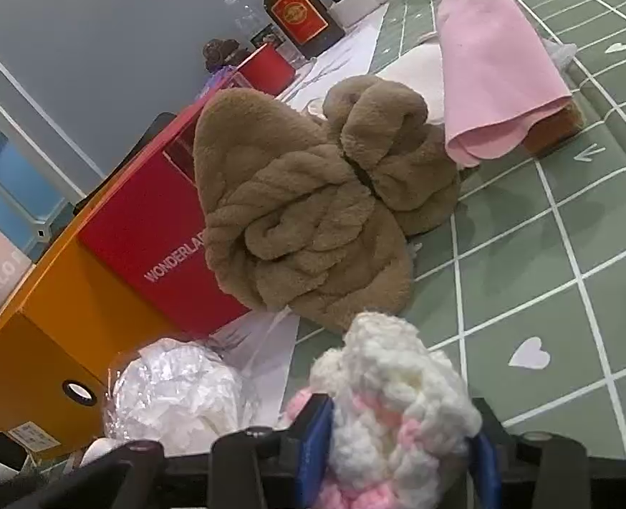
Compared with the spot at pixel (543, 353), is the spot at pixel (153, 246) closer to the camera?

No

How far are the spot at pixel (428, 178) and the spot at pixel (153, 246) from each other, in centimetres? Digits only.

17.9

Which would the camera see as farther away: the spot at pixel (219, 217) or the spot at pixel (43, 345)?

spot at pixel (43, 345)

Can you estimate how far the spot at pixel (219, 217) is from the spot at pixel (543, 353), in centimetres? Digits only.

15.6

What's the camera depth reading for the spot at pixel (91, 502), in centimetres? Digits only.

7.8

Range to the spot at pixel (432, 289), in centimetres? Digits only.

22.5

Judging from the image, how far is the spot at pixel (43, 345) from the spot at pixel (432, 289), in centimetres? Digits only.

24.0

